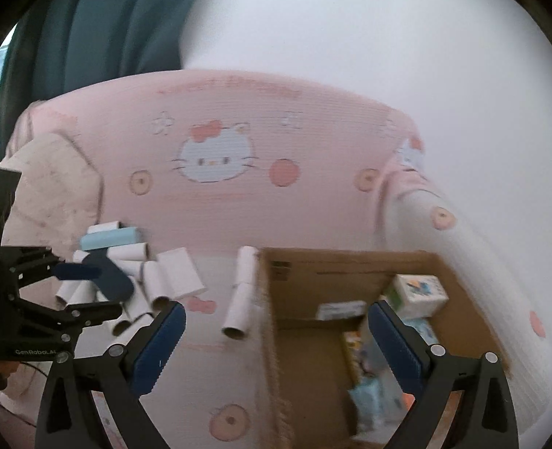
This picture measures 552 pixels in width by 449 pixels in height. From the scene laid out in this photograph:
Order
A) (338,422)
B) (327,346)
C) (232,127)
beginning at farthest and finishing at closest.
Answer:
1. (232,127)
2. (327,346)
3. (338,422)

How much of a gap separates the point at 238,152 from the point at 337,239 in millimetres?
327

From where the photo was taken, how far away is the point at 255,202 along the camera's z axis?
0.55 m

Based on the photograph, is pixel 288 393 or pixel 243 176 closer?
pixel 288 393

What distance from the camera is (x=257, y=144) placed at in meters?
0.51

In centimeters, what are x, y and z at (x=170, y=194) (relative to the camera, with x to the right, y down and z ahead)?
(-24.6, -7.3, 48.4)

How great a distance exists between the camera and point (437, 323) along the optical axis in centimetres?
27.1

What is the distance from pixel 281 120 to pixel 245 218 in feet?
0.85

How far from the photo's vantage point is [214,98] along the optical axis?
448mm

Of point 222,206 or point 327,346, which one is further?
point 222,206

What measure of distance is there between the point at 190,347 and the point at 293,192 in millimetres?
425

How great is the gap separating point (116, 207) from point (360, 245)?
0.59m

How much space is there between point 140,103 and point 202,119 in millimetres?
164

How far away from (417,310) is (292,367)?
22.2 centimetres

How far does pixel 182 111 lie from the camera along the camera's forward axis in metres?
0.44

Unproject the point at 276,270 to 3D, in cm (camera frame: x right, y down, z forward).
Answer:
(0.0, 5.9, 29.1)

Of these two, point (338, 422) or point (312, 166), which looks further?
point (312, 166)

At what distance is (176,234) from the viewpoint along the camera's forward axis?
1.662 feet

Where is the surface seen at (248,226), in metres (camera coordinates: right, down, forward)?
(-0.067, 0.006, 0.560)

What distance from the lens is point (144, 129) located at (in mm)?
421

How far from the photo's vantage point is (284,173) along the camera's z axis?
54.2 centimetres

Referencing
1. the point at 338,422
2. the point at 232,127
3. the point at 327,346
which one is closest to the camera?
the point at 338,422

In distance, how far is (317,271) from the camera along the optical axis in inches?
11.77
